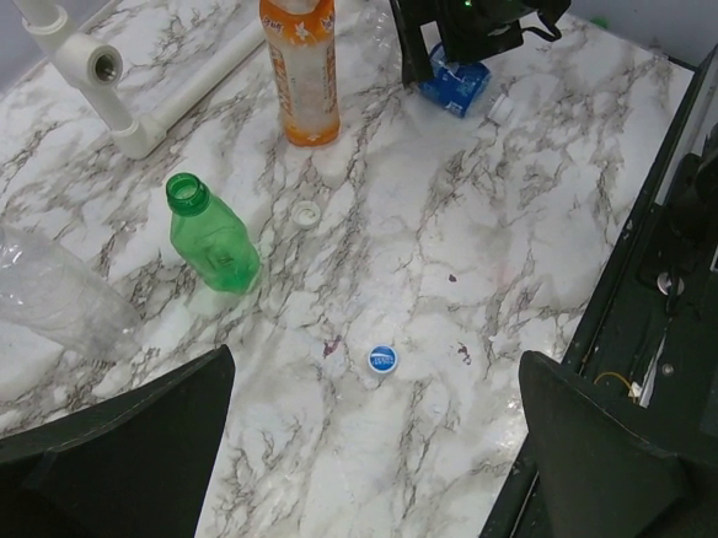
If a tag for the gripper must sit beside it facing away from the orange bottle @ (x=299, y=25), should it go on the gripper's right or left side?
Right
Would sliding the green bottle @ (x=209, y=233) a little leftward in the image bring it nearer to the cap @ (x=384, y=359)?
No
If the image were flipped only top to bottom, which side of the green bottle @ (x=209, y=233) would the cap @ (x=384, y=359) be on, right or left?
Right
